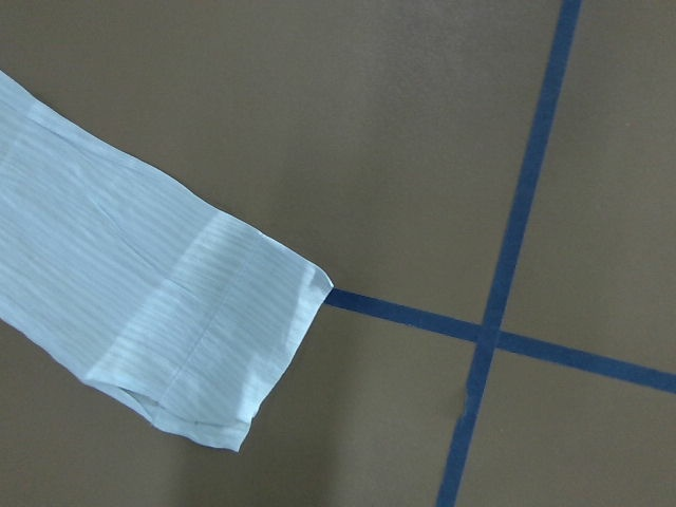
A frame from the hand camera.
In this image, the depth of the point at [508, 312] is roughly 0.262 meters.
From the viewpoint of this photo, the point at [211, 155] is 0.275 meters away.
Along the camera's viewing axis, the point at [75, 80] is 0.281 meters out.
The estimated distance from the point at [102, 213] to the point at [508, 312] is 0.231 meters.
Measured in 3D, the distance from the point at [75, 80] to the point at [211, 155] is 0.092 meters.
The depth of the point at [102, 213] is 0.275 meters.
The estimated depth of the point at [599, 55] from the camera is 0.259 meters.
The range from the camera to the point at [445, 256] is 0.265 meters.
